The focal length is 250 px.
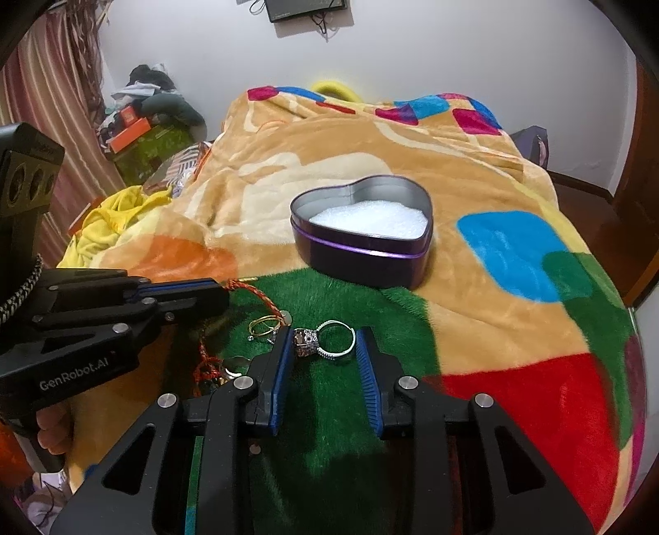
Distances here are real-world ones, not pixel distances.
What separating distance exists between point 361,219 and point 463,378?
12.7cm

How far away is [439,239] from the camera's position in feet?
0.573

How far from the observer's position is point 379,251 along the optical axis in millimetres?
135

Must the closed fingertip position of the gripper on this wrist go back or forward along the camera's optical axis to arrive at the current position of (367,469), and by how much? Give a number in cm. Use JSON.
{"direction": "back", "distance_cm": 4.6}

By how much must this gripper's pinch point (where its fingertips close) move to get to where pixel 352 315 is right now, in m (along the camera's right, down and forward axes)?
(0.017, -0.013, 0.012)

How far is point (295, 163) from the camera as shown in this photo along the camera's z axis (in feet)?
0.944

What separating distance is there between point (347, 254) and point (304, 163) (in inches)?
7.30

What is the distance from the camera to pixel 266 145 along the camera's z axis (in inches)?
13.09

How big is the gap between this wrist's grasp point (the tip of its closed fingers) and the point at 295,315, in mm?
28

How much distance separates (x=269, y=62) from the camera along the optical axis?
105.1cm

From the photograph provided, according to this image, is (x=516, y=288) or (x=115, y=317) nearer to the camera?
(x=115, y=317)

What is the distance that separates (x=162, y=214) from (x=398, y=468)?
26.8cm

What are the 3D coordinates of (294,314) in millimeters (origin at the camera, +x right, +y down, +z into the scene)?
(-16, 25, 150)

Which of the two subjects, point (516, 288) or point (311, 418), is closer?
point (311, 418)

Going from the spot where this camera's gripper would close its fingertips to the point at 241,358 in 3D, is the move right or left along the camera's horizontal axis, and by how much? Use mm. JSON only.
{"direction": "left", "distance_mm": 46}

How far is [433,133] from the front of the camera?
492 mm

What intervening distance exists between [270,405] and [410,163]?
10.76 inches

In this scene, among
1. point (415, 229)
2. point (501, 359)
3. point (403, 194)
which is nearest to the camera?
point (501, 359)

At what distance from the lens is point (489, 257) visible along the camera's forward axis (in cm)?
15.0

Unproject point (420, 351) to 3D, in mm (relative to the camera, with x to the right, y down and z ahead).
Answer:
(50, 40, 116)

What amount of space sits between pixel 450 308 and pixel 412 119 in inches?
24.73

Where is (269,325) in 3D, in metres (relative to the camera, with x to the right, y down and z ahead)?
(-0.031, 0.031, 0.146)

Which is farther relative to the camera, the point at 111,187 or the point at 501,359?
the point at 111,187

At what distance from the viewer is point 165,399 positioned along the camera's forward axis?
0.064 metres

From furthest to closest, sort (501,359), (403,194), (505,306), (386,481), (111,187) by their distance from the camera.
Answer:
1. (111,187)
2. (403,194)
3. (505,306)
4. (501,359)
5. (386,481)

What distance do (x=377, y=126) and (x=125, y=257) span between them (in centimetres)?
33.8

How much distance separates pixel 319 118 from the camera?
0.332m
